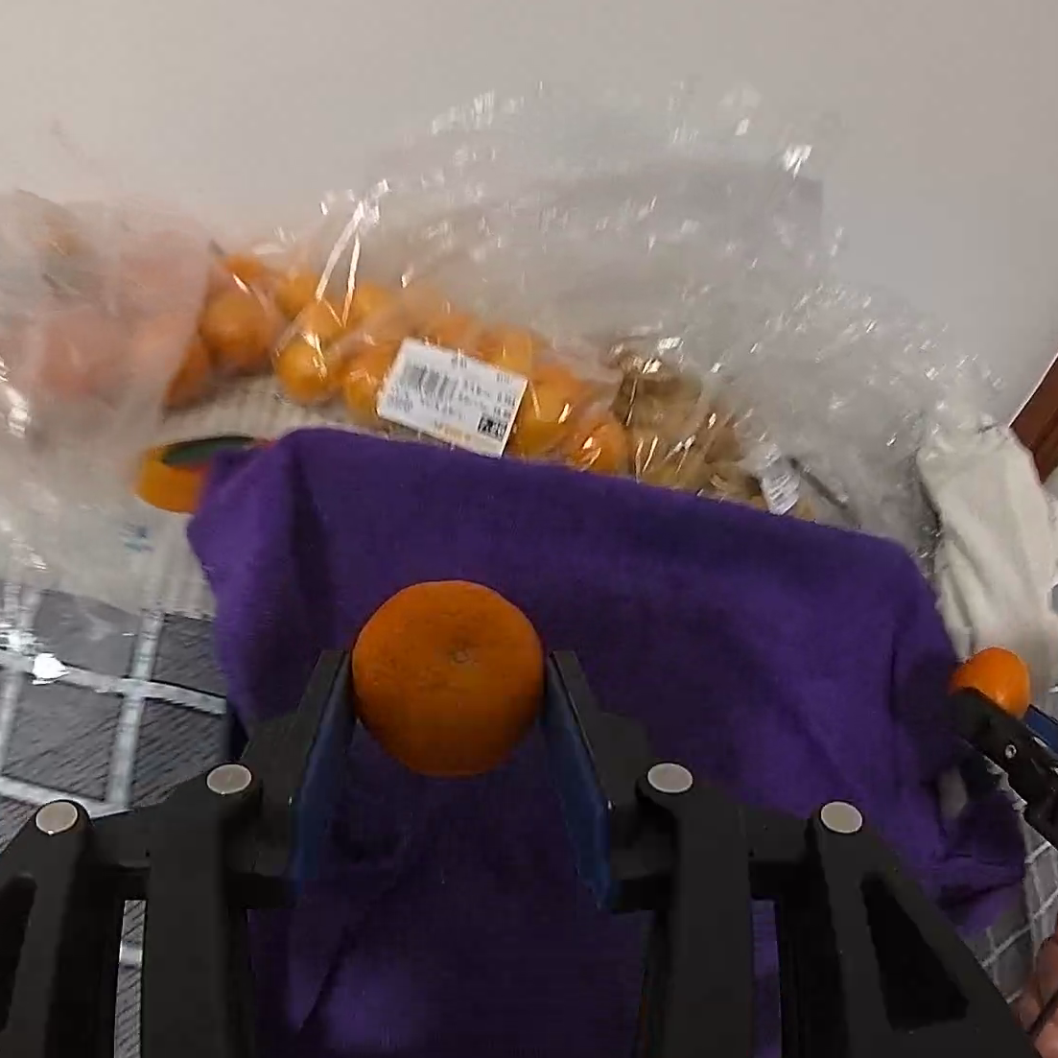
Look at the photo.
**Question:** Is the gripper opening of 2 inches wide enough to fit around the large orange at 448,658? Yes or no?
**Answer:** Yes

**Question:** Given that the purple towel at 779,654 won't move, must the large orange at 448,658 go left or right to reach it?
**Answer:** right

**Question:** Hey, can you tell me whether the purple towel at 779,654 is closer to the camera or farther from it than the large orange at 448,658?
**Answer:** farther

